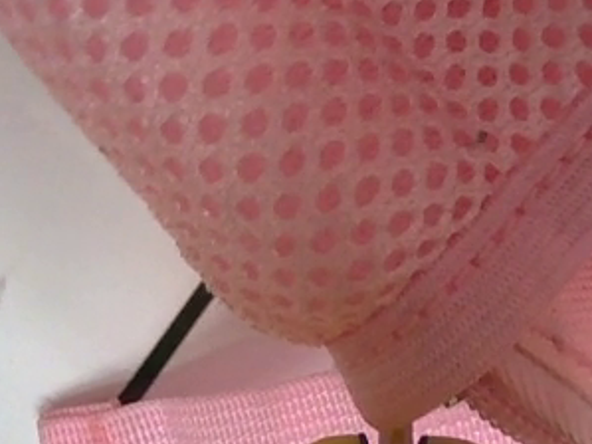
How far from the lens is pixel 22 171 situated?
146 millimetres

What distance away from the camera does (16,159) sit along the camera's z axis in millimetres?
146

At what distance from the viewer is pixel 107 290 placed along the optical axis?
0.490ft

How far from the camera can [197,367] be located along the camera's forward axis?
152 millimetres

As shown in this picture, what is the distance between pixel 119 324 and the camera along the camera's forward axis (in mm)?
150

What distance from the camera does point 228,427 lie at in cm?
15.2

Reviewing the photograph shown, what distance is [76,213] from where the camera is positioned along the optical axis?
14.8cm

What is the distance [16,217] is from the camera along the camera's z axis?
147 mm
